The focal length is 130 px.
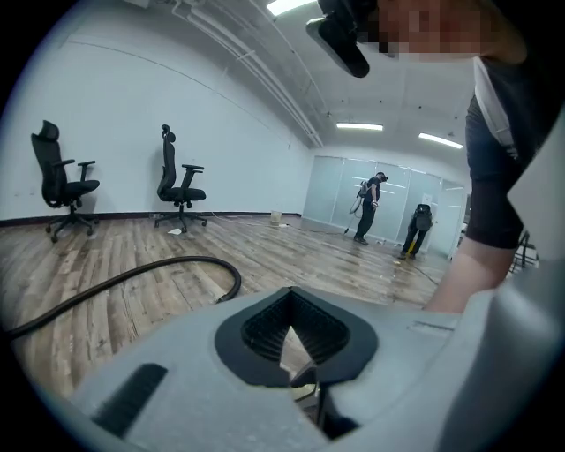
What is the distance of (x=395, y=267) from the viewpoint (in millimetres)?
1438

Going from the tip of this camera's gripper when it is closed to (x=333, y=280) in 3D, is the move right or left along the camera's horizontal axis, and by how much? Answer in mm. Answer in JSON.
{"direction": "right", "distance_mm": 359}

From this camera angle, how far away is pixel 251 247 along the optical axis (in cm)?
131.9

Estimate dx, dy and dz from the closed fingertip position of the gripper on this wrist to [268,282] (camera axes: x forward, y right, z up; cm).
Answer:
(71.1, -12.8, -33.7)

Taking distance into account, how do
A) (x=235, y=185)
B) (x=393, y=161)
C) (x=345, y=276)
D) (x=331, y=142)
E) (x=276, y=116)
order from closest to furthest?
(x=345, y=276) < (x=235, y=185) < (x=276, y=116) < (x=393, y=161) < (x=331, y=142)

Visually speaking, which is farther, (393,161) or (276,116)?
(393,161)

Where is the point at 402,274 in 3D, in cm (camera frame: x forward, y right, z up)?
(123.2, 134.7, -61.3)

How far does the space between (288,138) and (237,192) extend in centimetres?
214.2

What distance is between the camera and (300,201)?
465.6cm

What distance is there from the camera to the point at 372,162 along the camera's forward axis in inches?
143.07

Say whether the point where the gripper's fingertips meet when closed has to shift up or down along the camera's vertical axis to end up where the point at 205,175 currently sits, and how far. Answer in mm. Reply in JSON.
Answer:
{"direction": "up", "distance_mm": 824}

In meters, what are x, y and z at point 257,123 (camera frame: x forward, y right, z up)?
(2.395, -0.629, 2.095)

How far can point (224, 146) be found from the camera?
2017 millimetres

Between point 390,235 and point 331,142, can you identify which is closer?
point 390,235

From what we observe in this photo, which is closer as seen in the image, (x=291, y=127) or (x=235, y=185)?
(x=235, y=185)

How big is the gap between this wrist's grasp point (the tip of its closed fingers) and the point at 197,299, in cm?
69.3

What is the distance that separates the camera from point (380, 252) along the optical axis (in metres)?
2.058

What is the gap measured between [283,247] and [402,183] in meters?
4.185

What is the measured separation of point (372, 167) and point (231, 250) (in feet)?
14.823

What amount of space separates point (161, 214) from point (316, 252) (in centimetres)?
213.6

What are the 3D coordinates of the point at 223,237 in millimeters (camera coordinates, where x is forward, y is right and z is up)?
(1419, -714, -159)

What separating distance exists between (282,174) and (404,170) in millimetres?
3729

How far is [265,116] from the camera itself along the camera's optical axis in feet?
8.157

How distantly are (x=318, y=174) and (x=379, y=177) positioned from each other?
2397 mm

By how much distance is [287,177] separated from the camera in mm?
3740

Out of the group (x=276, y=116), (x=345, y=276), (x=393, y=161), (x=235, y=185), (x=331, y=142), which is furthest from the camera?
(x=331, y=142)

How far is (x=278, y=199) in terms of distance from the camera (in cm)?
366.8
